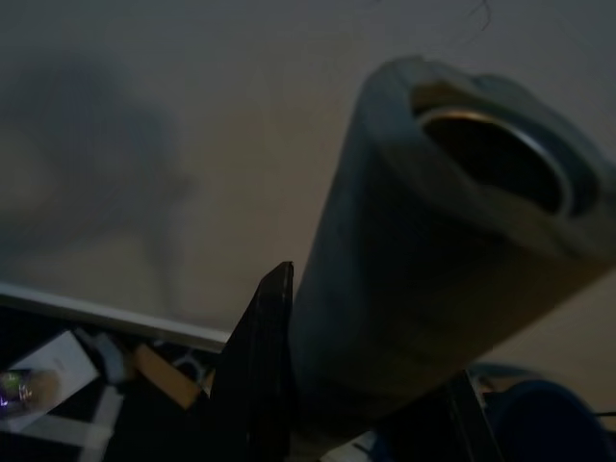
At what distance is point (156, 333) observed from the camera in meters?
0.633

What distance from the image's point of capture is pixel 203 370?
0.684 metres

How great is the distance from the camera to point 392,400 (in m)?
0.063

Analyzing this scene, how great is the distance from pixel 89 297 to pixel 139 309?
0.218 ft

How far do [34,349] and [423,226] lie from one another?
76.0cm

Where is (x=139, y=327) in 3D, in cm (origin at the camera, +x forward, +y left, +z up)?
(62.1, 27.1, -15.4)

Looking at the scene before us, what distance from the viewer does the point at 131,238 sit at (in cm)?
39.5

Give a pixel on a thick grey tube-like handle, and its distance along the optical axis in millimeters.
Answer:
(433,251), 46 millimeters

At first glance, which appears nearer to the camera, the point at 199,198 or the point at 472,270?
the point at 472,270

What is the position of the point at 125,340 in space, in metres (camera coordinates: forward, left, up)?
(0.662, 0.312, -0.186)

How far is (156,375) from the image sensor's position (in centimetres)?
66.0

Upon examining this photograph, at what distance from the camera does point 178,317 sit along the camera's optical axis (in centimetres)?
55.7

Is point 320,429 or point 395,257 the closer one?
point 395,257

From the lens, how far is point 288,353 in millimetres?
69

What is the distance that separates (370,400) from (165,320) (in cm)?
57.2

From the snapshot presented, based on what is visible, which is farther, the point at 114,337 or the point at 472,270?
the point at 114,337

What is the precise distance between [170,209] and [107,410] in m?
0.465

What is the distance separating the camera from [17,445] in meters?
0.582
